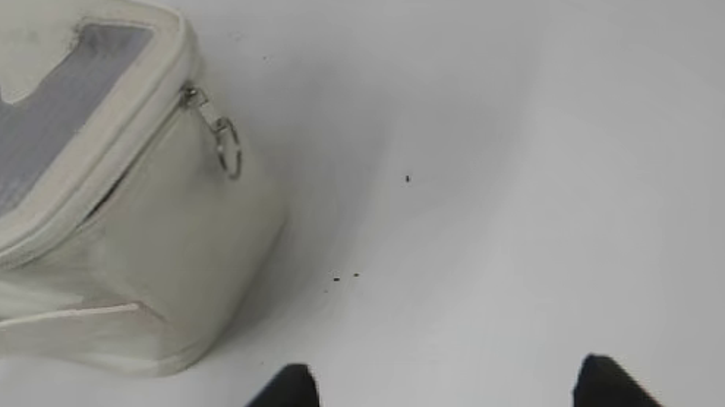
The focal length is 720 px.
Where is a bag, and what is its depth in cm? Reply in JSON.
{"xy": [114, 224], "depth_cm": 28.9}
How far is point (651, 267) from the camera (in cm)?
36.2
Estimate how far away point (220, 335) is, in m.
0.384
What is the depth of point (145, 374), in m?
0.379
